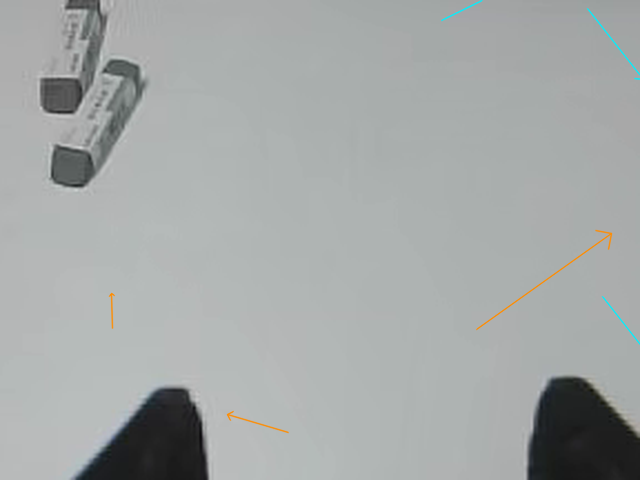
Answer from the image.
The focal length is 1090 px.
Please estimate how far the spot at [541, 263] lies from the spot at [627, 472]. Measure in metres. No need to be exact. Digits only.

0.30

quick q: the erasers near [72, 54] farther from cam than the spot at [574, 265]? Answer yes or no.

yes

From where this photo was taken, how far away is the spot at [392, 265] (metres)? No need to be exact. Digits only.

0.40

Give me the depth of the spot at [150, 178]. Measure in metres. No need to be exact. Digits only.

0.43

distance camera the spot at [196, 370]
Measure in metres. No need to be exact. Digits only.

0.37

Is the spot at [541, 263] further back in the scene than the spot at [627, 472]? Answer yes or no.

yes

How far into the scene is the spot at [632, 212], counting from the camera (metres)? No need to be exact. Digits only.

0.40

